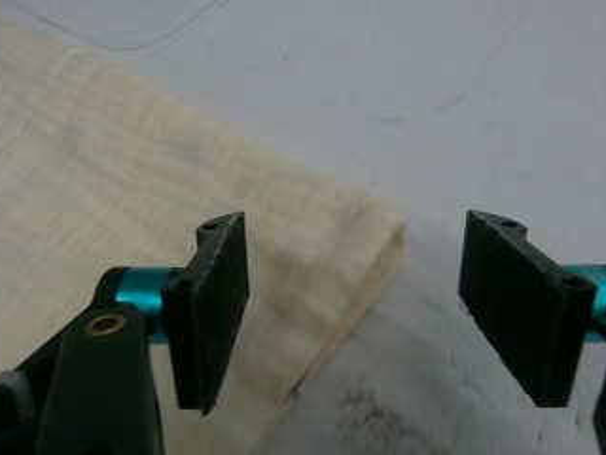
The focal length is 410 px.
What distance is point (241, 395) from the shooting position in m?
0.111

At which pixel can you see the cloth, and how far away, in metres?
(53, 171), 0.162 metres

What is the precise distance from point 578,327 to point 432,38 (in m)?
0.146

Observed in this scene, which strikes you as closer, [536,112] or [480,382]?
[480,382]

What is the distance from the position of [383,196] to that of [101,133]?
0.370 ft

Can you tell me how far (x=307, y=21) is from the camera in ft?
0.621

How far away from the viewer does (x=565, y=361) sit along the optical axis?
67 millimetres

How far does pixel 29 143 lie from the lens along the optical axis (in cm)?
17.1

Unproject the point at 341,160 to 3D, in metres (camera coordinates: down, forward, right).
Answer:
(-0.024, 0.148, 0.014)

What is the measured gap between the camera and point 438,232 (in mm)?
130

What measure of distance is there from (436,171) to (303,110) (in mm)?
57

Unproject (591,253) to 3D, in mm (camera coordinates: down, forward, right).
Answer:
(8, 120, 86)

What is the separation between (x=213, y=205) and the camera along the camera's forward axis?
13.1 cm

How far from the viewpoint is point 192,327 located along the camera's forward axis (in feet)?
0.219

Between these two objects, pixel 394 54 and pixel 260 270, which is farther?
pixel 394 54

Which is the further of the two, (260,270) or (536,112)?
(536,112)

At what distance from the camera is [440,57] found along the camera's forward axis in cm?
16.8

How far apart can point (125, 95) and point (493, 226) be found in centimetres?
14.8
